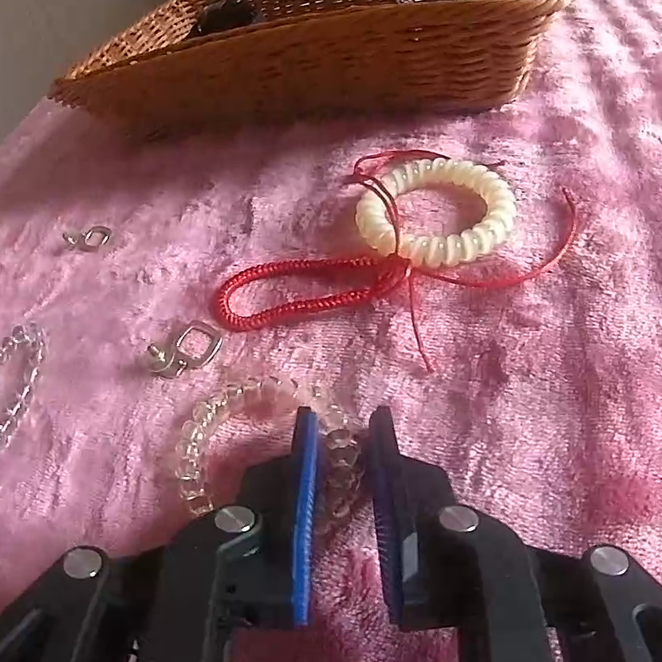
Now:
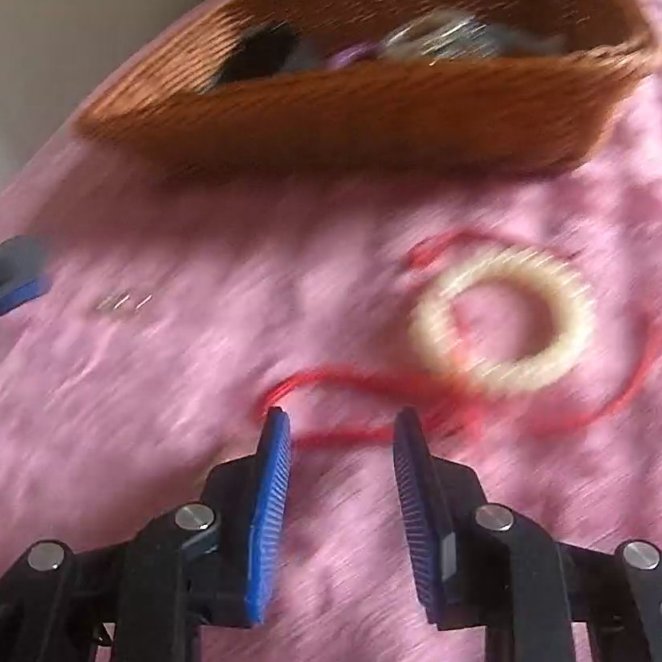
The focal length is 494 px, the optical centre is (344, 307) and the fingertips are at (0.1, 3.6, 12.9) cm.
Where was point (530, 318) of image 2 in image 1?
[462, 210]
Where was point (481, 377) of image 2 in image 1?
[417, 248]
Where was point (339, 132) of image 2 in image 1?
[290, 78]
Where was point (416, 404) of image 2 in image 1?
[360, 281]
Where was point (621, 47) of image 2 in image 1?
out of view
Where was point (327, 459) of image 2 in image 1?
[278, 332]
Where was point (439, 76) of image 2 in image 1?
[375, 15]
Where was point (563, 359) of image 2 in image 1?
[493, 237]
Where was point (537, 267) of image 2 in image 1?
[467, 172]
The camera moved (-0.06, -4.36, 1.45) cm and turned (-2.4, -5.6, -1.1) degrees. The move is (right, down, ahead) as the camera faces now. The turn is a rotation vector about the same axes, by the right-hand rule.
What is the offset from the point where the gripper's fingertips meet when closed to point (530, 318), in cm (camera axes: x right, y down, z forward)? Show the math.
Match in image 1: (462, 210)
Lens distortion: small
With the camera's turn undone = (462, 210) rotated by (2.4, 5.6, 1.1) degrees = (518, 188)
Disparity in y = 188 - 318 = -130 px
Pixels from centre = 188 - 307 = -119 px
Depth = (focal length × move down - pixels from centre × move ahead) / disparity = (494 × (-4.36) - (-119) × 1.45) / (-130) = (-2153.84 - (-172.55)) / (-130) = -1981.29 / (-130) = 15.2 cm
Right of the camera ≈ 6.0 cm
Down from the camera ≈ 0.3 cm
From the fingertips = (right, down, depth) - fingertips = (6.0, 0.3, 15.2) - (0.1, 3.6, 12.9) = (5.9, -3.3, 2.3) cm
Between the fingers? no
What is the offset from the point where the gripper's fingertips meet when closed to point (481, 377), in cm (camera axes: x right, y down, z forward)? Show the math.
Match in image 1: (417, 248)
Lens distortion: small
With the camera's turn undone = (417, 248) rotated by (2.4, 5.6, 1.1) degrees = (469, 227)
Disparity in y = 227 - 377 = -150 px
Pixels from centre = 227 - 307 = -80 px
Depth = (focal length × move down - pixels from centre × move ahead) / disparity = (494 × (-4.36) - (-80) × 1.45) / (-150) = (-2153.84 - (-116)) / (-150) = -2037.84 / (-150) = 13.6 cm
Right of the camera ≈ 3.9 cm
Down from the camera ≈ 2.0 cm
From the fingertips = (right, down, depth) - fingertips = (3.9, 2.0, 13.6) - (0.1, 3.6, 12.9) = (3.8, -1.6, 0.7) cm
Between the fingers? maybe
